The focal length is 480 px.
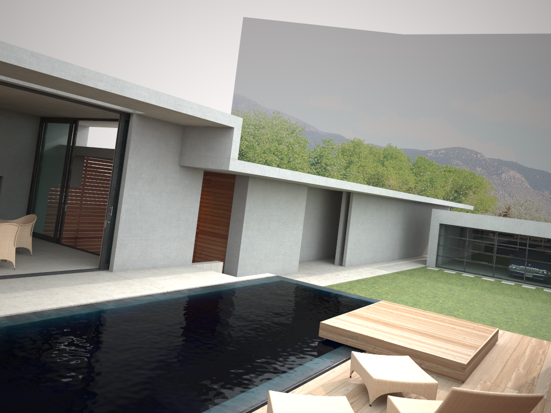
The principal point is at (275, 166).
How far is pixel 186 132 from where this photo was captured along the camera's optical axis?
1091 centimetres

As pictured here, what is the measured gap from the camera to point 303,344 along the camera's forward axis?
651 centimetres

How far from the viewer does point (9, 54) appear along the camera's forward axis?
6.21 metres

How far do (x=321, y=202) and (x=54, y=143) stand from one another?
10.9m

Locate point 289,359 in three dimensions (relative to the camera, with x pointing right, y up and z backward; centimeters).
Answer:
(17, -238, -588)

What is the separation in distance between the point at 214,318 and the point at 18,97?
6.03m

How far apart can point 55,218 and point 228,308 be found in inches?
260

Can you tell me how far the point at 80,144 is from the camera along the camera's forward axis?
14.2 meters

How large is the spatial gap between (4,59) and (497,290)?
1772cm

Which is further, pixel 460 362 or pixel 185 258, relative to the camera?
pixel 185 258

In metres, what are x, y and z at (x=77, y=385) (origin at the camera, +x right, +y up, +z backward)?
(-1.87, -2.06, -4.48)

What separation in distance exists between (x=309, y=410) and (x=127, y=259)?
686cm

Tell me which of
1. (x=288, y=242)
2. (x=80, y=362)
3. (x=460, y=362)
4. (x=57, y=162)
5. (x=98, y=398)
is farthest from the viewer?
(x=288, y=242)

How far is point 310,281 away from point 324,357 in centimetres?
860

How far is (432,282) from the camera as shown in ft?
58.4

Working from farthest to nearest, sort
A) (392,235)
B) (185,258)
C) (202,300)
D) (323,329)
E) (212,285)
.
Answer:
(392,235) > (185,258) > (212,285) > (202,300) > (323,329)

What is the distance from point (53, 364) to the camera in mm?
4874

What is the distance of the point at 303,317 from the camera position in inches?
313

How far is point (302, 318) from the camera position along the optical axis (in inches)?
311

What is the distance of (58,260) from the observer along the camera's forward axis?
10.0 meters

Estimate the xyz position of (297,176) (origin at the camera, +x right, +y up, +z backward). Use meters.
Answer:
(0.57, -0.25, -12.44)

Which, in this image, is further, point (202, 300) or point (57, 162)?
point (57, 162)

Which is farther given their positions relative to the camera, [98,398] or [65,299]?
[65,299]
